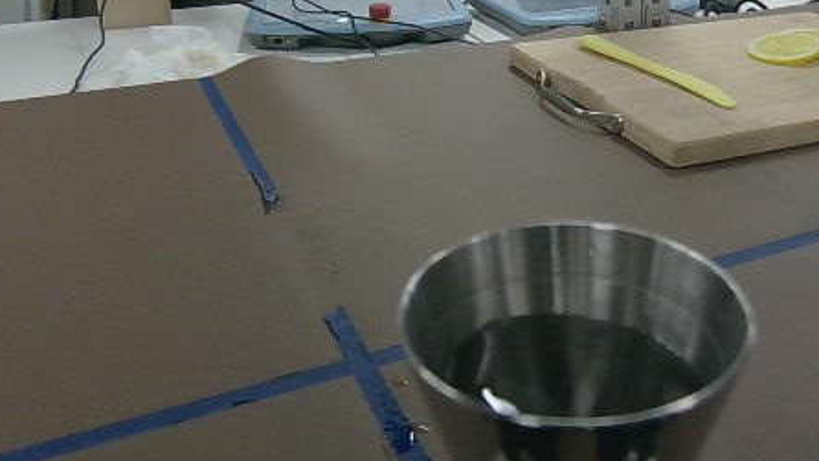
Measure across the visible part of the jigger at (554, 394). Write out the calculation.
True size ≈ 6.1 cm
Edge pixels: (421, 394), (728, 394)
Apparent size = 728 - 421 = 307 px
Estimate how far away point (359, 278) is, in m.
0.405
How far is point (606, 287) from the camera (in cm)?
20.9
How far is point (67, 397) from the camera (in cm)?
32.3
